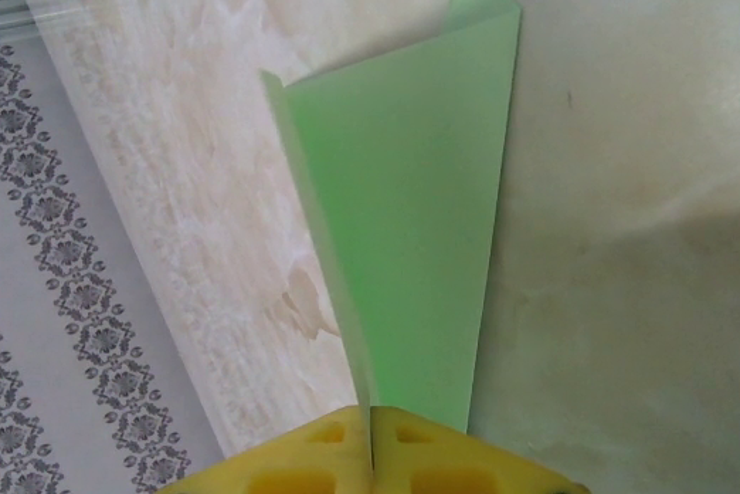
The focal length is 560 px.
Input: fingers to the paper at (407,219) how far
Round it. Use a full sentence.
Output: The separation between the fingertips and the paper at (407,219) measures 4 cm.
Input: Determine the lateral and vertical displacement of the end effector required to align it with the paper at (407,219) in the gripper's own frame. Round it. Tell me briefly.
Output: The gripper should go 1 cm right and 3 cm up.
